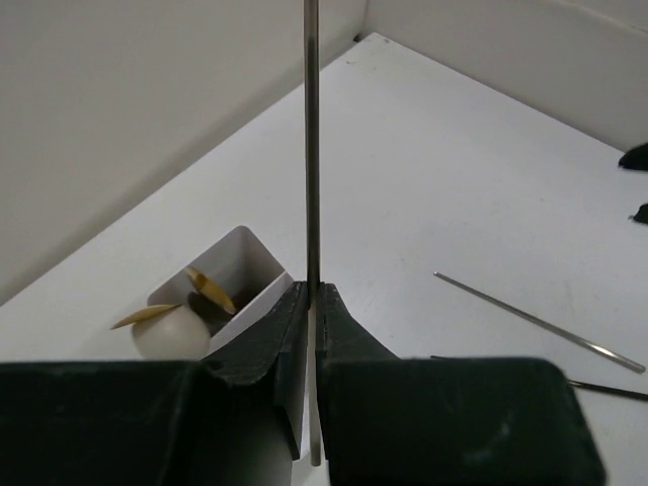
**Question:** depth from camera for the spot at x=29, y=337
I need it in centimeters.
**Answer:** Approximately 37.8 cm.

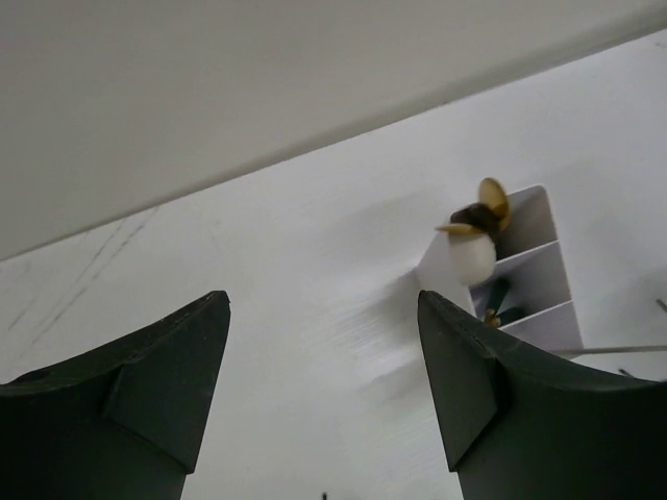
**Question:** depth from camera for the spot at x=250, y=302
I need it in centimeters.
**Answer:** Approximately 43.1 cm.

